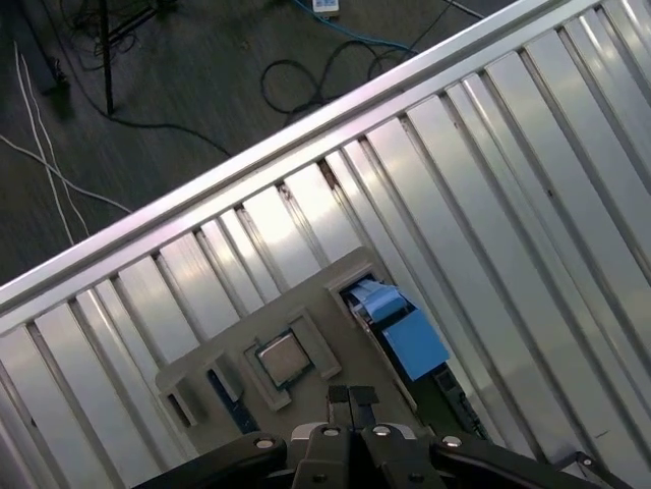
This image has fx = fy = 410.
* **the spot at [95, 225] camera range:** 118 cm.
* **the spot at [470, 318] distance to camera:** 34 cm.
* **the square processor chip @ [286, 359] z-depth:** 32 cm.
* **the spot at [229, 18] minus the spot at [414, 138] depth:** 84 cm.
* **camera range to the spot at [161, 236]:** 34 cm.
